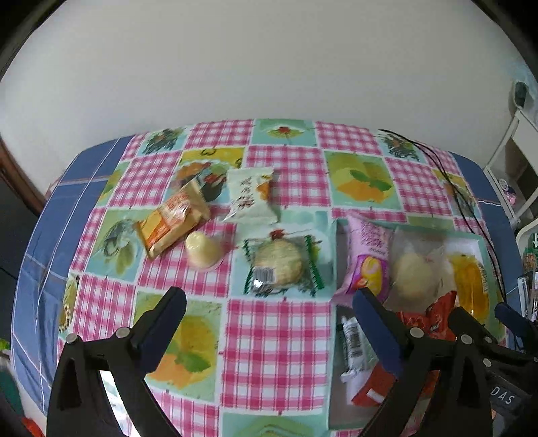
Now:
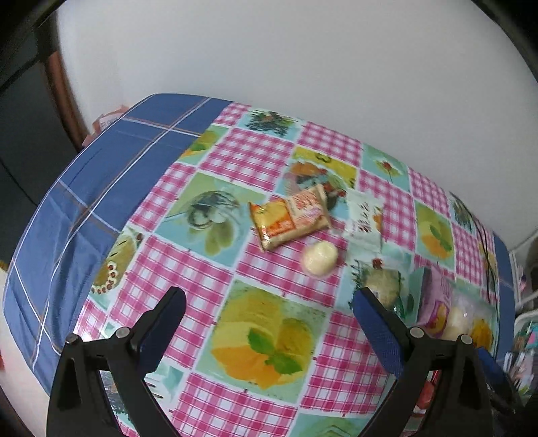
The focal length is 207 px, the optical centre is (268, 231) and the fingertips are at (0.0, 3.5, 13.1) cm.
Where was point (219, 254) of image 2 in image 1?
[125, 273]
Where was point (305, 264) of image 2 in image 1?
[191, 260]
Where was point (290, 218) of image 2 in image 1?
[164, 222]
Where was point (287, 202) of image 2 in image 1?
[161, 208]
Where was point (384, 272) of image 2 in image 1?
[279, 242]
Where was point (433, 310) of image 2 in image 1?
[356, 269]
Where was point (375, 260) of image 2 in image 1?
[274, 232]
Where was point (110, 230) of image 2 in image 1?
[61, 280]
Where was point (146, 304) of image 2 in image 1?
[89, 329]
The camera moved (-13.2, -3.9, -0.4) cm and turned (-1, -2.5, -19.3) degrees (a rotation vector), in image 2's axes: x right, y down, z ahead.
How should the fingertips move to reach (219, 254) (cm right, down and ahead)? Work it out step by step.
Same point in image 1: (125, 273)
Lens distortion: too large to triangulate
Depth ≈ 24.0 cm
Right of the camera ≈ -5.8 cm
Down from the camera ≈ 2.8 cm
Offset = (right, down, depth) - fingertips = (-5.8, 2.8, 24.0) - (0.0, 3.5, 13.1) = (-5.8, -0.7, 10.9) cm
Between the fingers? no
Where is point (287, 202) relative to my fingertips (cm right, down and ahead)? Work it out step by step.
Same point in image 1: (161, 208)
Lens distortion: too large to triangulate
Depth ≈ 24.7 cm
Right of the camera = (x - centre x) * depth / focal length = (287 - 268) * 24.7 / 207 = 2.3 cm
Down from the camera = (y - centre y) * depth / focal length = (202 - 231) * 24.7 / 207 = -3.5 cm
Offset = (right, down, depth) - fingertips = (2.3, -3.5, 24.7) - (0.0, 3.5, 13.1) = (2.3, -7.0, 11.6) cm
Between the fingers? no
